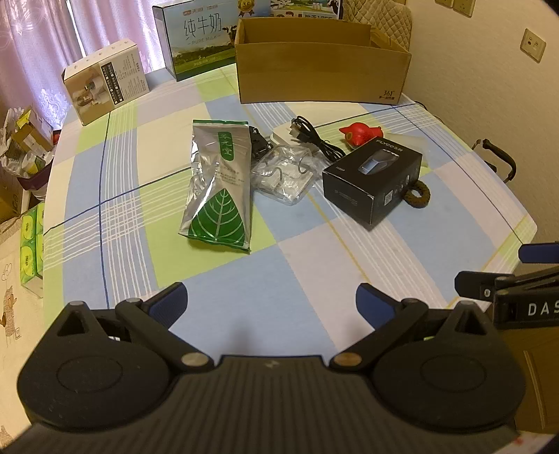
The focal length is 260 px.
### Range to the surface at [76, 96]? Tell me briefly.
Estimated at 38.9 centimetres.

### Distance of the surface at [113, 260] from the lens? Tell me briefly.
The camera is 28.7 centimetres from the surface at [113, 260].

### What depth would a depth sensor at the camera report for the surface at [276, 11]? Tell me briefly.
Estimated at 53.6 centimetres.

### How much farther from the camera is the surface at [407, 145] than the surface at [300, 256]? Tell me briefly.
Depth difference is 9.1 centimetres.

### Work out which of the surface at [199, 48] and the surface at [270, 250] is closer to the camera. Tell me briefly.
The surface at [270, 250], it seems.

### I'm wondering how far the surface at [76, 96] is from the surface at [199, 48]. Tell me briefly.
Around 30.1 centimetres.

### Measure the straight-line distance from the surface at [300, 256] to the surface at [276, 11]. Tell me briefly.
65.7 centimetres or so.

